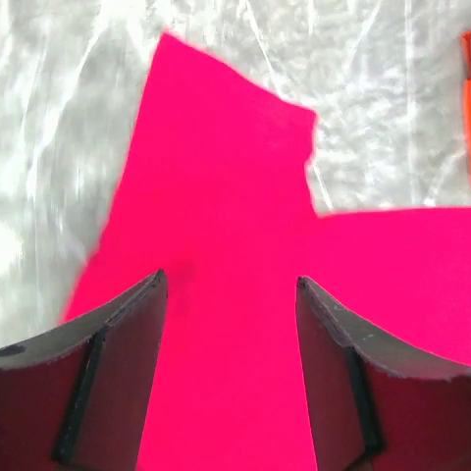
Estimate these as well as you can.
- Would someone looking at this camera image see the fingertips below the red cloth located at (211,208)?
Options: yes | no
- yes
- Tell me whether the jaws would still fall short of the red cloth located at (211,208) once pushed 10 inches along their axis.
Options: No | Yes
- No
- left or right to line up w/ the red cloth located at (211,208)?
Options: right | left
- left
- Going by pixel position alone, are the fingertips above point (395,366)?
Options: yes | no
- yes
